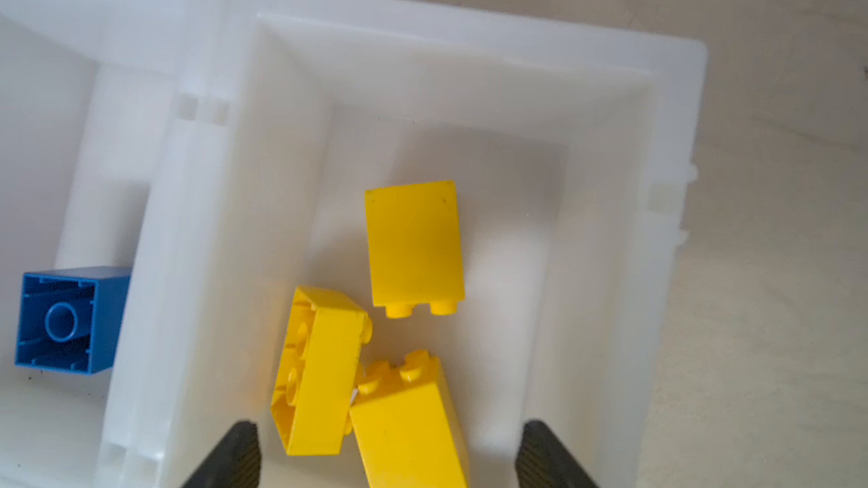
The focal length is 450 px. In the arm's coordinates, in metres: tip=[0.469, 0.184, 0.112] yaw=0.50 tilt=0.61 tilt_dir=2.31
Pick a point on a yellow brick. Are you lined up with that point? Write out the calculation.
Yellow brick: pixel (411, 443)
Spot straight below the gripper: (413, 380)
Offset right in the picture ≈ -0.001 m
Offset up in the picture ≈ -0.019 m
Picture right, in the arm's axes = (cos(yaw), sin(yaw)) = (cos(0.50), sin(0.50)) = (0.878, 0.479)
Picture up, in the arm's axes = (-sin(yaw), cos(yaw)) = (-0.479, 0.878)
Move = offset right × picture right + offset up × picture up = -0.001 × (0.878, 0.479) + (-0.019) × (-0.479, 0.878) = (0.008, -0.017) m
Target = tip + move = (0.469, 0.184) + (0.008, -0.017) = (0.477, 0.167) m
Distance to move = √(0.008² + (-0.017)²) = 0.019 m
Lined up (within 0.02 m)? 0.019 < 0.02, so yes
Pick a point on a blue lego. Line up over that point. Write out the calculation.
Blue lego: pixel (74, 300)
Spot straight below the gripper: (413, 380)
Offset right in the picture ≈ -0.128 m
Offset up in the picture ≈ 0.024 m
Picture right, in the arm's axes = (cos(yaw), sin(yaw)) = (cos(0.50), sin(0.50)) = (0.878, 0.479)
Picture up, in the arm's axes = (-sin(yaw), cos(yaw)) = (-0.479, 0.878)
Move = offset right × picture right + offset up × picture up = -0.128 × (0.878, 0.479) + 0.024 × (-0.479, 0.878) = (-0.124, -0.040) m
Target = tip + move = (0.469, 0.184) + (-0.124, -0.040) = (0.345, 0.144) m
Distance to move = √((-0.124)² + (-0.040)²) = 0.130 m
Lined up before moving (within 0.02 m)? 0.130 ≥ 0.02, so no
